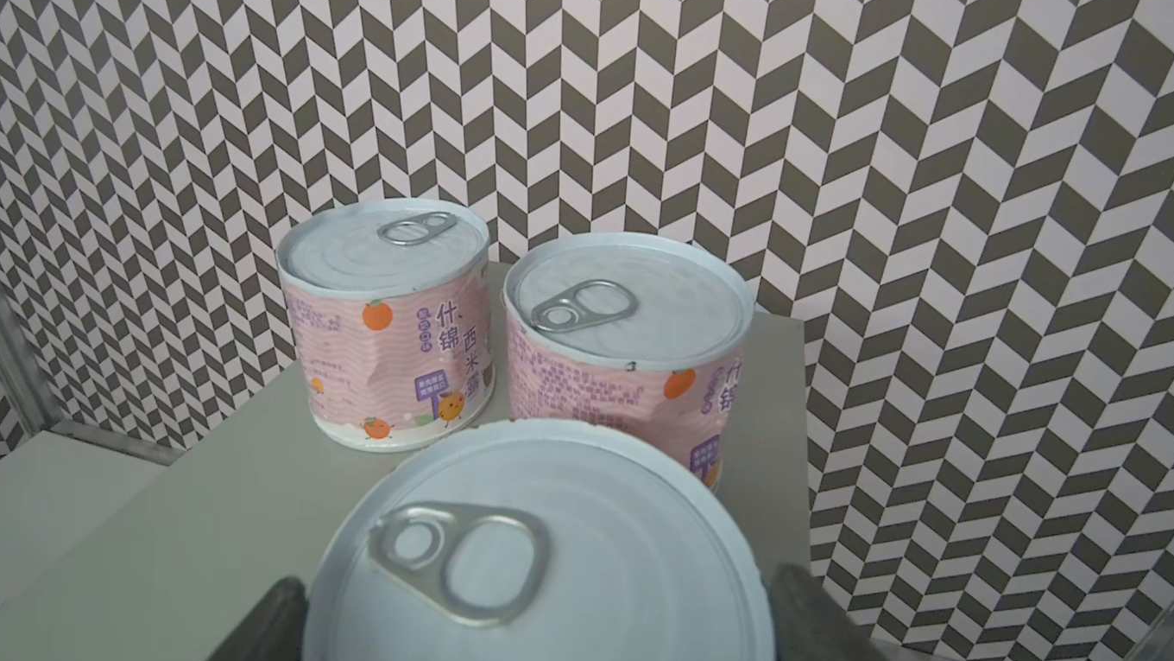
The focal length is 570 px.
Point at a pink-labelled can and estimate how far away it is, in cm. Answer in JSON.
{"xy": [631, 313], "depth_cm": 16.8}
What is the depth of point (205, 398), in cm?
67.4
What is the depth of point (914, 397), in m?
0.41
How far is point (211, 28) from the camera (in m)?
0.46
